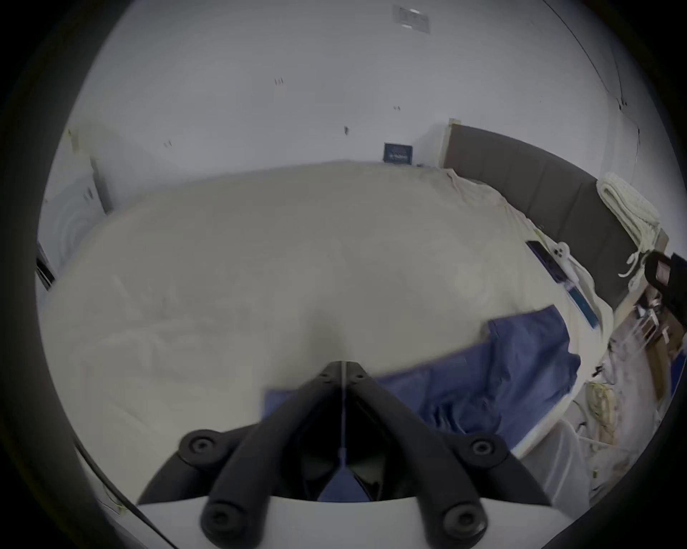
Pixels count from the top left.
Prompt: I want to know how far the spot at pixel (421, 340) is from the spot at pixel (368, 223). [cm]
Response: 27.4

Prompt: Check: the spot at pixel (324, 184) nearer than 120 cm to camera?
Response: Yes.

Prompt: please estimate depth for the spot at pixel (497, 301)
[cm]
Response: 28.2

Prompt: How much distance separates the camera from the spot at pixel (421, 340) in cm?
Response: 23.1

Prompt: Estimate the camera's range to the spot at pixel (407, 320). [cm]
Response: 25.3

Prompt: From the spot at pixel (497, 301), how far is the spot at pixel (496, 305) in cm?
Response: 1.1

Prompt: What's the z-distance of the spot at pixel (352, 295) from the camera in cm?
Response: 27.8

